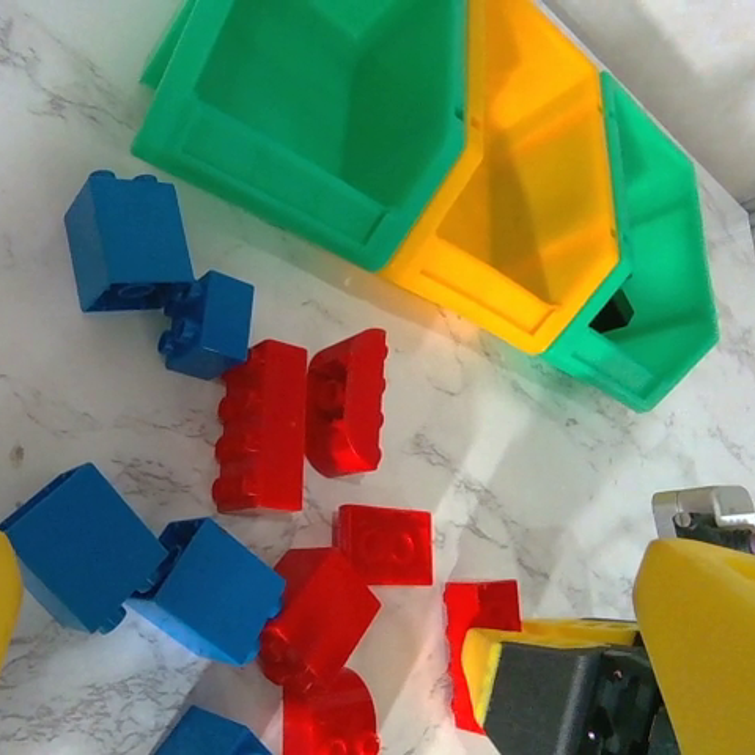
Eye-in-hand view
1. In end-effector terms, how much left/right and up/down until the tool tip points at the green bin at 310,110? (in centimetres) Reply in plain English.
Aligning the claw with the green bin at 310,110 in the end effector's frame takes 1.1 cm left and 3.4 cm up.
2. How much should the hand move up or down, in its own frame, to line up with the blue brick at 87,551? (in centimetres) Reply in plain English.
In the gripper frame, the vertical correction needed to align with the blue brick at 87,551 is 6.0 cm down.
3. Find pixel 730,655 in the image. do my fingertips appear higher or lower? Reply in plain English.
The fingertips are higher in the image.
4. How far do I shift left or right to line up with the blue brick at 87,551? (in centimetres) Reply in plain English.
Laterally, the blue brick at 87,551 lies away from the gripper tips by 7.0 cm left.
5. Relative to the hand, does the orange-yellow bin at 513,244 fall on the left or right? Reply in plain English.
In this image, the orange-yellow bin at 513,244 sits on the gripper's right.
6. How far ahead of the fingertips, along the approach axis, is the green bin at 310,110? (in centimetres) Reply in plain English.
Along the tool axis, the green bin at 310,110 sits beyond the tool tip by 28.2 cm.
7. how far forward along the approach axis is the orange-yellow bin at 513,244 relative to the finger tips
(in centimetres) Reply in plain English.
Depth-wise, along the approach, the orange-yellow bin at 513,244 lies in front of the fingers by 30.3 cm.
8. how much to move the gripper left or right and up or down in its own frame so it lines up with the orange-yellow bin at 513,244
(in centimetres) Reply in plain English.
To line the gripper up with the orange-yellow bin at 513,244 in its own frame, it should move 11.3 cm right and 4.4 cm down.
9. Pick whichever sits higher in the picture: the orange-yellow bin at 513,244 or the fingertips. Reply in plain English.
The orange-yellow bin at 513,244 is higher in the picture.
